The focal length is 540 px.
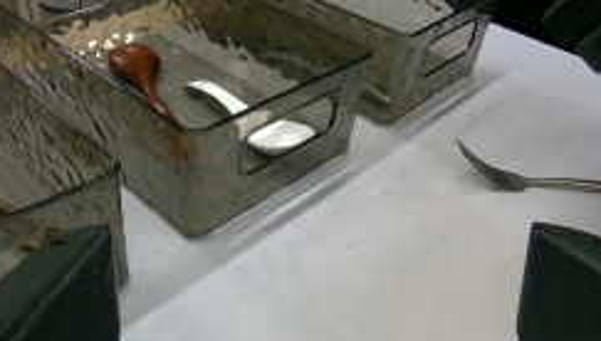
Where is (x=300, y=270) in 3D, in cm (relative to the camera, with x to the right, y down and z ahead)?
(0.0, 5.7, 30.0)

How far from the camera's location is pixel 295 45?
0.396 metres

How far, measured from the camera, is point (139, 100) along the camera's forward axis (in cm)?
28.0

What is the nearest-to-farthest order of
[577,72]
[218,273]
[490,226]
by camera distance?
[218,273] < [490,226] < [577,72]

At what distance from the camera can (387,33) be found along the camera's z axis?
389mm

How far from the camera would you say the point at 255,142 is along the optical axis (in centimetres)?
36.2

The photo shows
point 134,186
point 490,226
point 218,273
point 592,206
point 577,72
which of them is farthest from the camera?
point 577,72

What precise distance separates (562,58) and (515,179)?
0.852 feet

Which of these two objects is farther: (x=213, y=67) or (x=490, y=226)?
(x=213, y=67)

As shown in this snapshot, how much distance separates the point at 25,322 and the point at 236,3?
391 millimetres

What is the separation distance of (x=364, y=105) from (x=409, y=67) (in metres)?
0.047

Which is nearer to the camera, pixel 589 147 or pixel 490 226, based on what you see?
pixel 490 226

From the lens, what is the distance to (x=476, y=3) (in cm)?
44.9

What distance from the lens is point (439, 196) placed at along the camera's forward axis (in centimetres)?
36.9

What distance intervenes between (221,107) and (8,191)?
0.166 meters

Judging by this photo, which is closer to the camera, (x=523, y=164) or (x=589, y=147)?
(x=523, y=164)

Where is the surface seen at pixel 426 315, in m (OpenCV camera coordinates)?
(0.067, 0.078, 0.285)

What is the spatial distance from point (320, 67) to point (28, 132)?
7.74 inches

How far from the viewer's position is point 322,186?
0.361 metres

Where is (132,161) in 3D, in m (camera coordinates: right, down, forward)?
(-0.100, -0.005, 0.316)

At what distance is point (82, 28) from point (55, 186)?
0.217m

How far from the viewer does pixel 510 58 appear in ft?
1.850

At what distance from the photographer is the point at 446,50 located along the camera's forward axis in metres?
0.447
